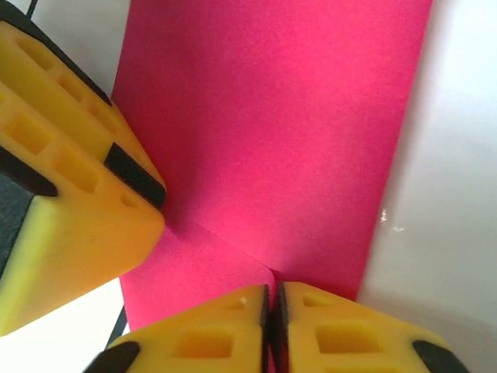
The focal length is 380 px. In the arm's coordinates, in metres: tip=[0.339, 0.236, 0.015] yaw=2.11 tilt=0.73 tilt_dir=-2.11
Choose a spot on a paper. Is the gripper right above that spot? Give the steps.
Paper: pixel (277, 94)
Spot straight below the gripper: (281, 300)
Gap right in the picture ≈ 0.001 m
Gap up in the picture ≈ 0.055 m
Picture right, in the arm's axes = (cos(yaw), sin(yaw)) = (cos(2.11), sin(2.11)) = (-0.513, 0.858)
Picture up, in the arm's axes = (-sin(yaw), cos(yaw)) = (-0.858, -0.513)
Move = gap right × picture right + gap up × picture up = 0.001 × (-0.513, 0.858) + 0.055 × (-0.858, -0.513) = (-0.048, -0.027) m
Target = tip + move = (0.339, 0.236) + (-0.048, -0.027) = (0.291, 0.209) m
Distance to move = √((-0.048)² + (-0.027)²) = 0.055 m
Lined up (within 0.02 m)? 0.055 ≥ 0.02, so no
